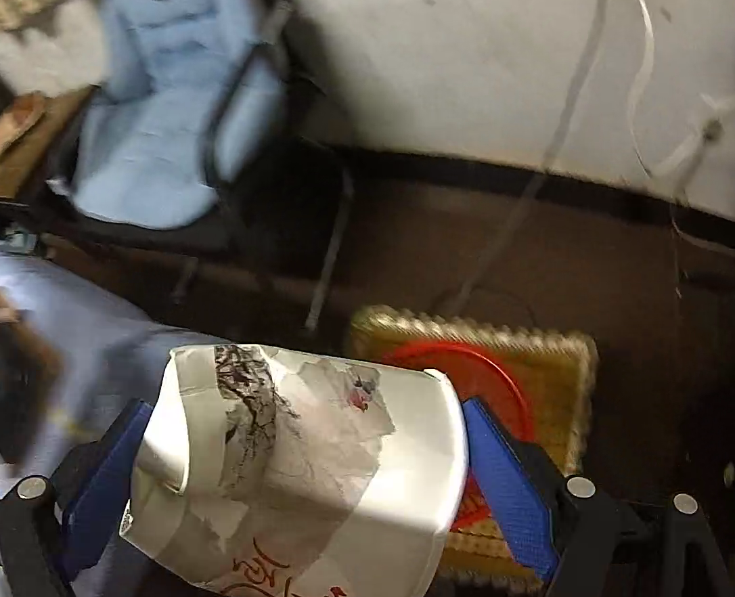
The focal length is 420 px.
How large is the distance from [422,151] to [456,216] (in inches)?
7.75

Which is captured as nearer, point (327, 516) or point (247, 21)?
point (327, 516)

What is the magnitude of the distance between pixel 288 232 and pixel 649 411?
3.536 feet

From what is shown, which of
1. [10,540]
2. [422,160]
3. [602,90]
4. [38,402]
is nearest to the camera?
[10,540]

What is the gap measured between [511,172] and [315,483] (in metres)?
1.061

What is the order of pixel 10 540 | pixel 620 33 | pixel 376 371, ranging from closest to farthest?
pixel 10 540, pixel 376 371, pixel 620 33

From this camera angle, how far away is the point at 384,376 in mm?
110

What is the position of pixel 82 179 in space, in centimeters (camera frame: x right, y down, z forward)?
(-68.0, -29.3, 80.7)

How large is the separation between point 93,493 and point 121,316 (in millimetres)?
198

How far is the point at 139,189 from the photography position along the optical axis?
721mm

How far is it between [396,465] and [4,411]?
0.237m

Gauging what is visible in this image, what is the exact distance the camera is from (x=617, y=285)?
923mm

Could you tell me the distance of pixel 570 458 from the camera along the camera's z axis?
55.2cm

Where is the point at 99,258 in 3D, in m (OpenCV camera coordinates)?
(-0.998, -0.150, 1.323)

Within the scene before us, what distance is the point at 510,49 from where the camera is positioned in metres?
0.686

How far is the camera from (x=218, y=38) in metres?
0.693

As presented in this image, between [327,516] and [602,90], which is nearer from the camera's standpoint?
[327,516]

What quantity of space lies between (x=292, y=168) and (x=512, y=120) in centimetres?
71.6

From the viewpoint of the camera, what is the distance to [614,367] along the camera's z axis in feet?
2.780

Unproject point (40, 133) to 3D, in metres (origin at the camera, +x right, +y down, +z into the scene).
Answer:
(-1.123, -0.588, 1.037)

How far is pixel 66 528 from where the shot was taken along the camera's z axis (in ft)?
0.179

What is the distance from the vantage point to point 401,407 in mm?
105

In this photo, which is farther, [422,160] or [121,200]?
[422,160]
